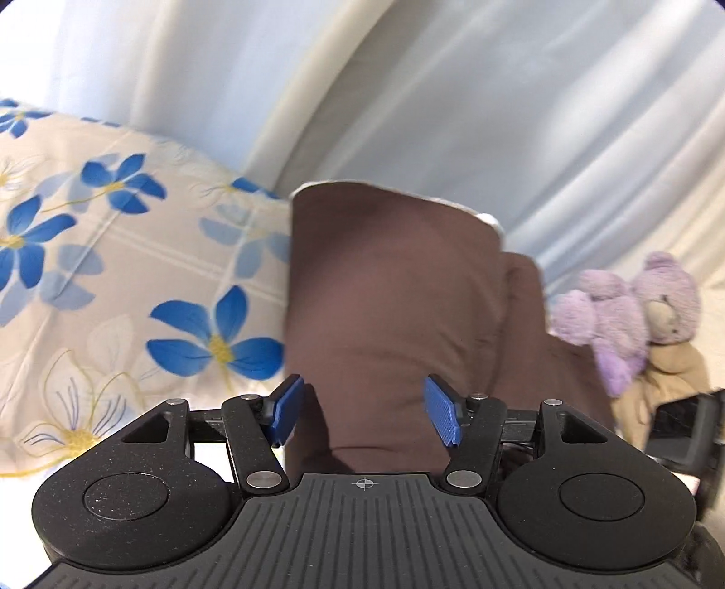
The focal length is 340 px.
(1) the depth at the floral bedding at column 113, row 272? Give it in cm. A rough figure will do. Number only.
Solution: 22
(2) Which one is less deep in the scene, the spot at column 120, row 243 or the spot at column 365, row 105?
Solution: spot at column 120, row 243
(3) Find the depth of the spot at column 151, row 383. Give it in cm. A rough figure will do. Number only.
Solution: 19
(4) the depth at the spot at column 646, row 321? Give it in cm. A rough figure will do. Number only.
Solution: 50
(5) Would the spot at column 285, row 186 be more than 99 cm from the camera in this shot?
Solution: no
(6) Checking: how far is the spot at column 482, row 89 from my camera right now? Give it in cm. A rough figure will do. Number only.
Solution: 40
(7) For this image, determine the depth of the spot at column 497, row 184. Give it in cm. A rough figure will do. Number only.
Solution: 53
